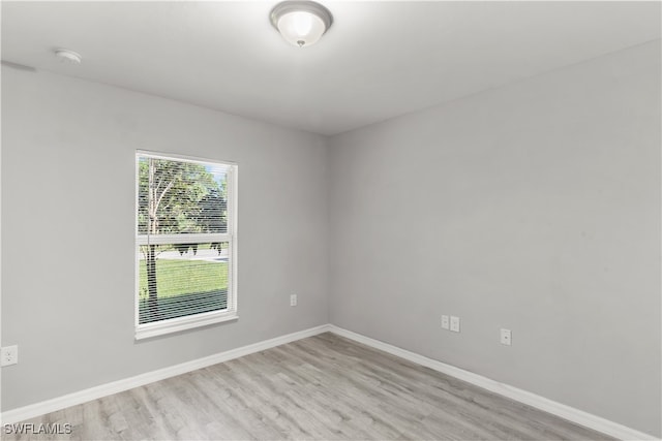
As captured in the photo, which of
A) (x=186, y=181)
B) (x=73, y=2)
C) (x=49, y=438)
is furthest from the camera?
(x=186, y=181)

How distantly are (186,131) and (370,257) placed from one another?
2.18 m

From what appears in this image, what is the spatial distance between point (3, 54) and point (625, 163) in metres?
3.94

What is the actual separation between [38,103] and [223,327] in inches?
89.8

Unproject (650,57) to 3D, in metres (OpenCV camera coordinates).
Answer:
(1.89, -0.97, 2.03)

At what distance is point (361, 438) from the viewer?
209 centimetres

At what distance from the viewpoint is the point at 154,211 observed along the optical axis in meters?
2.93

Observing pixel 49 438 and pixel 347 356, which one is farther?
pixel 347 356

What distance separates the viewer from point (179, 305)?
10.1 ft

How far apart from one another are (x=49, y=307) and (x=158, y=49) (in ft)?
6.31

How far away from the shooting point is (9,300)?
89.2 inches

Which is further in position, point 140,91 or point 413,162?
point 413,162

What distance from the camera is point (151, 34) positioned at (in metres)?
1.96

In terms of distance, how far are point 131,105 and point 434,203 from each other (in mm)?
2674

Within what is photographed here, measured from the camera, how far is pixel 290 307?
381cm

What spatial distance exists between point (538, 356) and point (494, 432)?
0.66 m

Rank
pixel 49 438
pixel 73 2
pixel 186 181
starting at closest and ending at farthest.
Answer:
pixel 73 2 < pixel 49 438 < pixel 186 181

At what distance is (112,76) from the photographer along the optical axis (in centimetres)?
250

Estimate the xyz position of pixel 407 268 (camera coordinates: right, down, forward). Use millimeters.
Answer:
(738, 462, 3338)

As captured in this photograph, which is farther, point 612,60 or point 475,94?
point 475,94

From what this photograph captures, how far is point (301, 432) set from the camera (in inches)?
84.8

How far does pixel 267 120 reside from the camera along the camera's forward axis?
3553 mm

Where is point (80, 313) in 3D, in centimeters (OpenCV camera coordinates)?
(-184, 68, 253)
